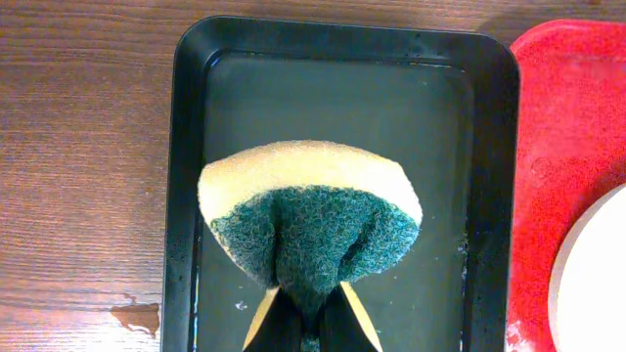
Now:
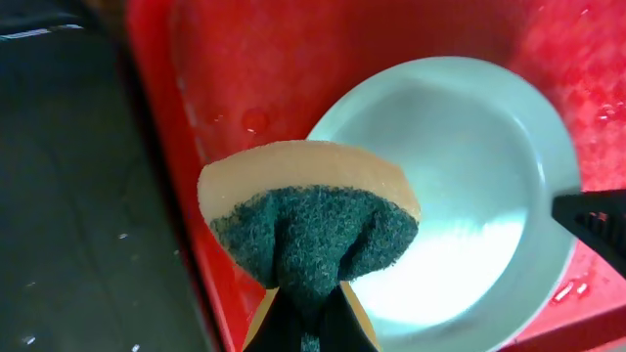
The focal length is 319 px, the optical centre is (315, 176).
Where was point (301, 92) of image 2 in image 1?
[584, 154]
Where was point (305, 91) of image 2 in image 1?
[587, 154]
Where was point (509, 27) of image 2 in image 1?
out of view
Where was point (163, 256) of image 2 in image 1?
[442, 253]
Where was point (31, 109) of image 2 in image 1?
[395, 114]
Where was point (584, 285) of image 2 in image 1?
out of view
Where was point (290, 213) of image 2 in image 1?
moved
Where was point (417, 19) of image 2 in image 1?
out of view
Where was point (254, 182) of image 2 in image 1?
moved
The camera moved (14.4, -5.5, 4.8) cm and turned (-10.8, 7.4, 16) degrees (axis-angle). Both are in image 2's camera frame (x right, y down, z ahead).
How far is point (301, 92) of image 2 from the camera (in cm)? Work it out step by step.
Match in image 1: (584, 154)
Lens distortion: small
Without the rotation = (584, 154) rotated by (10.8, -7.4, -16) degrees = (508, 32)
Parallax in x = 508 − 301 = 207 px
Pixels from centre = 508 − 315 = 193 px
Depth = (focal length × move right − pixels from centre × move ahead) ÷ parallax = (319 × 14.4 − 193 × 4.8) ÷ 207 = (4593.6 − 926.4) ÷ 207 = 3667.2 ÷ 207 = 17.7 cm
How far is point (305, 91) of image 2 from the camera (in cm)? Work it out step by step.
Match in image 1: (587, 154)
Lens distortion: small
Without the rotation = (587, 154) rotated by (10.8, -7.4, -16) degrees = (511, 31)
Parallax in x = 511 − 305 = 206 px
Pixels from centre = 511 − 315 = 196 px
Depth = (focal length × move right − pixels from centre × move ahead) ÷ parallax = (319 × 14.4 − 196 × 4.8) ÷ 206 = (4593.6 − 940.8) ÷ 206 = 3652.8 ÷ 206 = 17.7 cm
